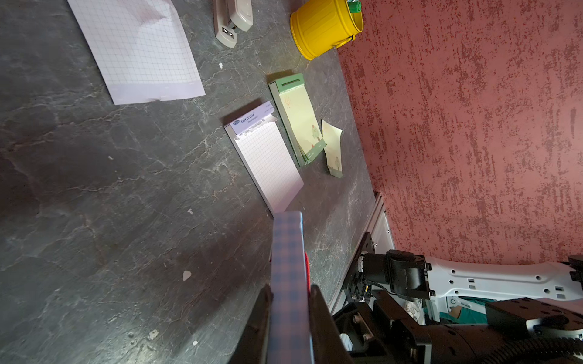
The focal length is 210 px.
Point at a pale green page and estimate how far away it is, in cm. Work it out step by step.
Pixel: (331, 132)
Endpoints: (332, 125), (334, 175)
Span in the image = √((334 - 332)² + (175 - 125)²) = 50 px
True span ≈ 11.8 cm
Depth = focal length · true span / span in the image = 210 · 11.8 / 50 = 49.6 cm
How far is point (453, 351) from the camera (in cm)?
17.4
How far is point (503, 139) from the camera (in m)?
0.527
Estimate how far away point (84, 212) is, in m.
0.155
